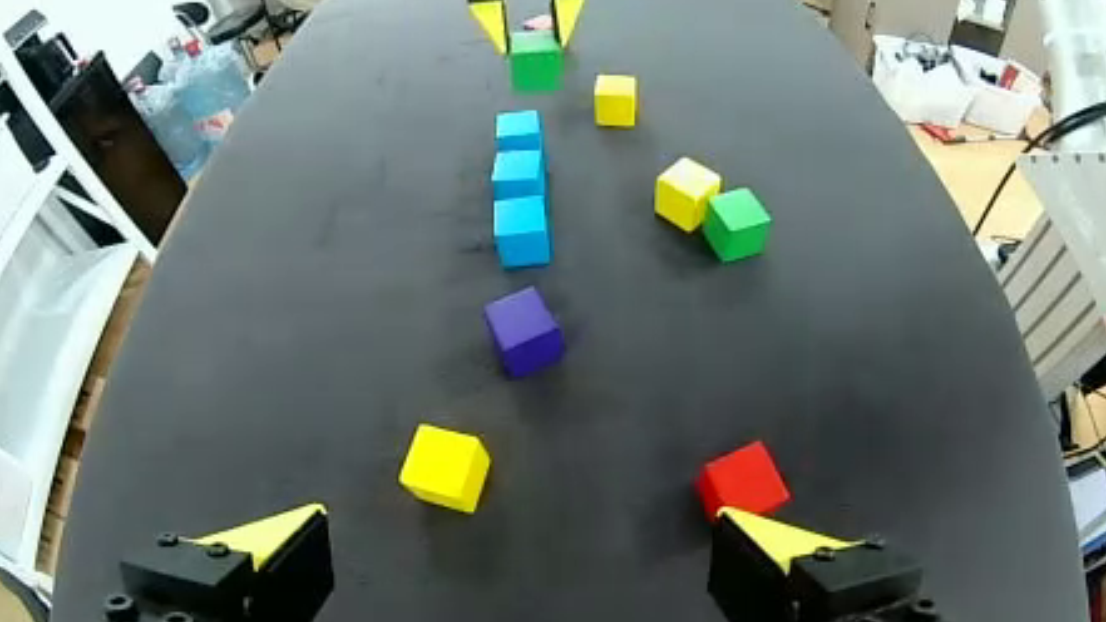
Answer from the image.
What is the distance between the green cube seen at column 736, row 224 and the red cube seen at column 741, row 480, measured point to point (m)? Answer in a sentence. The green cube seen at column 736, row 224 and the red cube seen at column 741, row 480 sit about 0.150 meters from each other.
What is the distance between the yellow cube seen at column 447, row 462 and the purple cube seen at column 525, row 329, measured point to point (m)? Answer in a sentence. The yellow cube seen at column 447, row 462 and the purple cube seen at column 525, row 329 sit about 0.077 meters from each other.
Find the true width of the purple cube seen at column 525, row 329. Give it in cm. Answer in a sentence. The span of the purple cube seen at column 525, row 329 from edge to edge is 3.1 centimeters.
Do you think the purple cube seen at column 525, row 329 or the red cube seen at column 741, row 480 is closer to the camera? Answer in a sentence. Of the purple cube seen at column 525, row 329 and the red cube seen at column 741, row 480, the one in front from the camera's view is the red cube.
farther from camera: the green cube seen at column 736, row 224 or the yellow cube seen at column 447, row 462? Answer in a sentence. Of the two, the green cube seen at column 736, row 224 and the yellow cube seen at column 447, row 462, the farther is the green cube.
